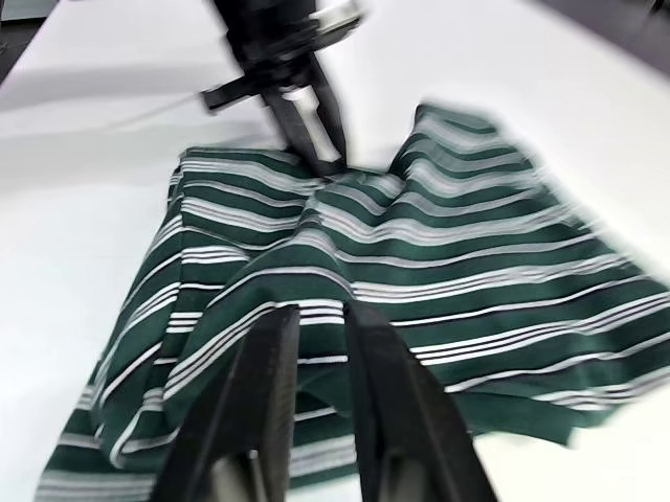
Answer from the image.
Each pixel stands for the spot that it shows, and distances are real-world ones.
How far is it from point [200, 200] over to point [625, 414]?
27.5 cm
depth from camera for point [530, 350]
17.4 cm
Which has more distance from the camera: point [133, 471] or point [134, 149]?
Point [134, 149]
